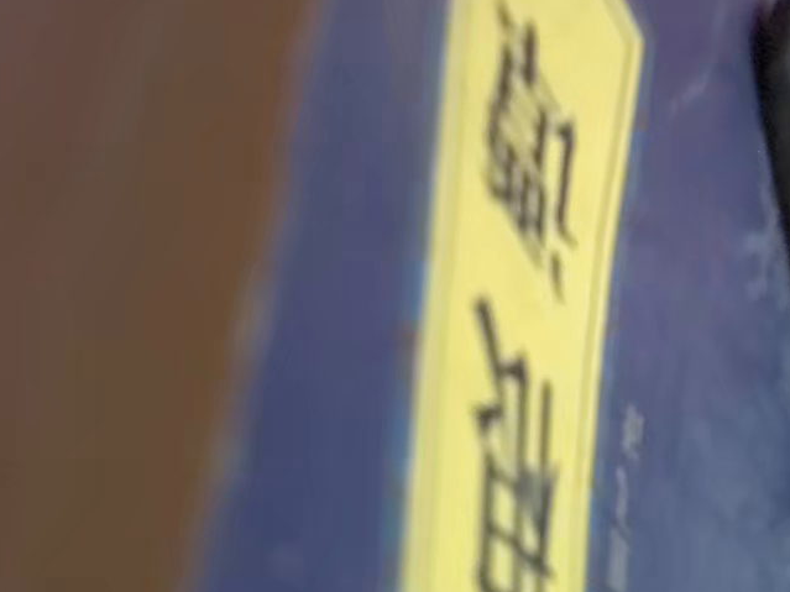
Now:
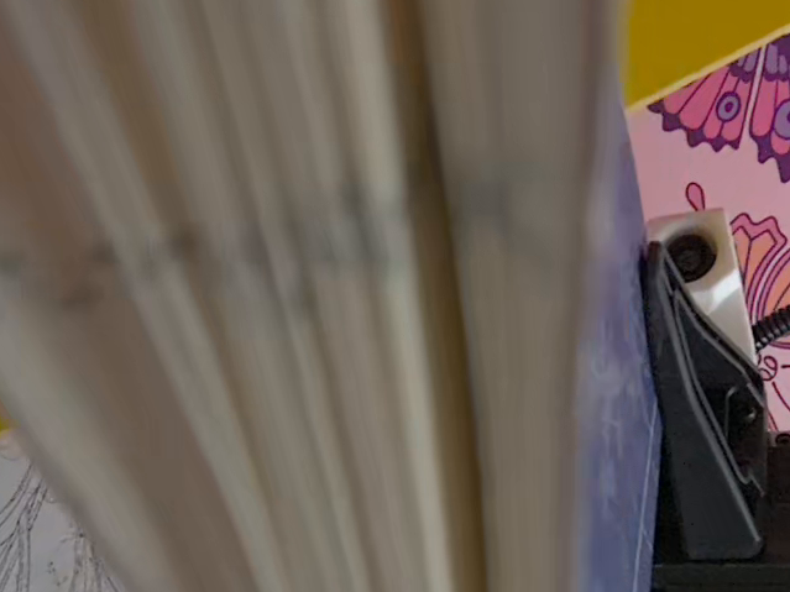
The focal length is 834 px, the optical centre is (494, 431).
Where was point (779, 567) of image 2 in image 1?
moved
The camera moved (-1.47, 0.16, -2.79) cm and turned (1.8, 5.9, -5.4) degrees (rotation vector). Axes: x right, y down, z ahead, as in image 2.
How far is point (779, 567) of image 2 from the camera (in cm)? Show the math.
Same point in image 1: it moved, so can't triangulate
Depth ≈ 22.6 cm
